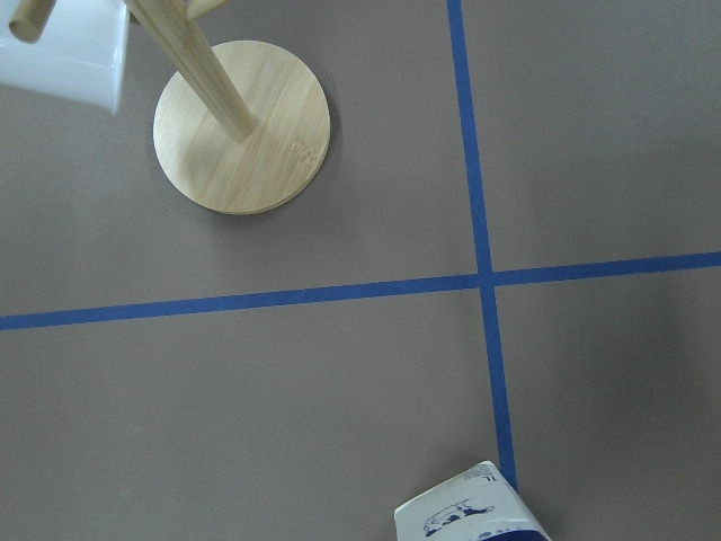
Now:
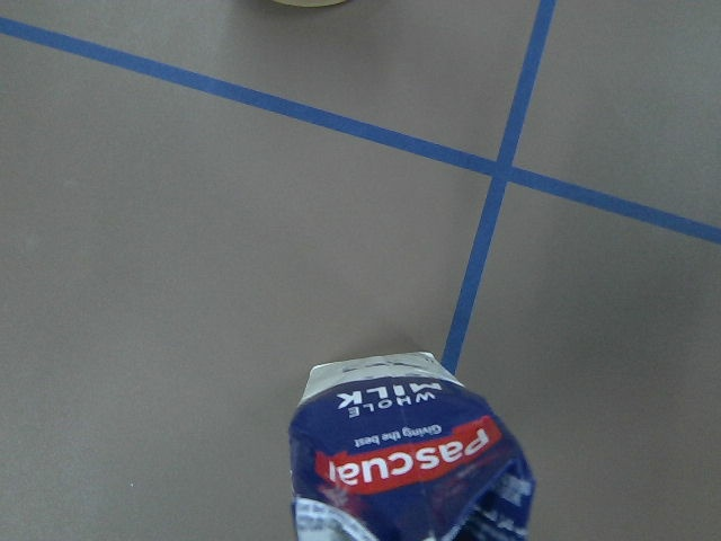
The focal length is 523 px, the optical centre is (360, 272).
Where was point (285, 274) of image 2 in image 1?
[341, 438]
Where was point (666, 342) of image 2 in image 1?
[684, 370]
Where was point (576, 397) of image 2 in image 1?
[626, 448]
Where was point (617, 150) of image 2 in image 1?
[576, 223]
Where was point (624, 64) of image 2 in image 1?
[552, 148]
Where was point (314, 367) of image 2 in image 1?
[396, 511]
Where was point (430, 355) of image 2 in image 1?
[489, 463]
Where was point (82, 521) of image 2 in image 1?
out of view
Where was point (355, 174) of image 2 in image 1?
[365, 330]
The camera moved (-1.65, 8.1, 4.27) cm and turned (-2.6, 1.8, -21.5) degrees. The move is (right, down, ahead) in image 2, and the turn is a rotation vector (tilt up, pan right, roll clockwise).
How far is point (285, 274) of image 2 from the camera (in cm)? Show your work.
Match in image 1: (341, 438)
Lens distortion: small
With the camera's turn undone = (341, 438) rotated by (2.6, -1.8, 21.5) degrees = (271, 392)
Disparity in y = 392 - 274 = 118 px
Pixels from centre = 392 - 272 = 120 px
Depth = (focal length × move down - pixels from centre × move ahead) / disparity = (523 × 8.1 - 120 × 4.27) / 118 = (4236.3 - 512.4) / 118 = 3723.9 / 118 = 31.6 cm
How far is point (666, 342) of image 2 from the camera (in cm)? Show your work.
Match in image 1: (684, 370)
Lens distortion: small
With the camera's turn undone = (684, 370) rotated by (2.6, -1.8, 21.5) degrees = (606, 450)
Disparity in y = 450 - 342 = 108 px
Pixels from centre = 450 - 272 = 178 px
Depth = (focal length × move down - pixels from centre × move ahead) / disparity = (523 × 8.1 - 178 × 4.27) / 108 = (4236.3 - 760.06) / 108 = 3476.24 / 108 = 32.2 cm
